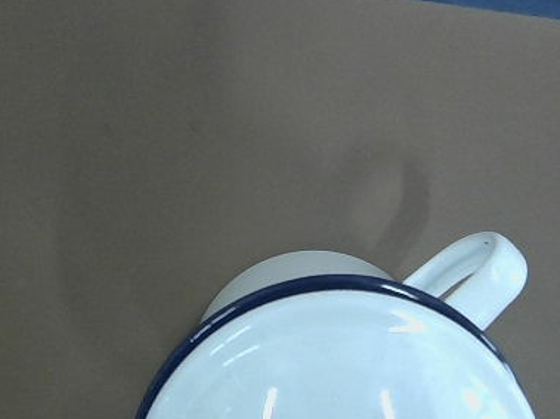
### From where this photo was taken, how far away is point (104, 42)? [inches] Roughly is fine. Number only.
10

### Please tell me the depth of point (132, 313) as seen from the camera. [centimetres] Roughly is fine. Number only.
27

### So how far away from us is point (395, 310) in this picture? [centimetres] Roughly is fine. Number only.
17

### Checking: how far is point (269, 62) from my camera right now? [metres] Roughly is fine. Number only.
0.27

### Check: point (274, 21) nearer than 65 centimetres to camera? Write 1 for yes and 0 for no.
1

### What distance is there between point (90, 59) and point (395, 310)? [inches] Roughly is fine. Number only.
6

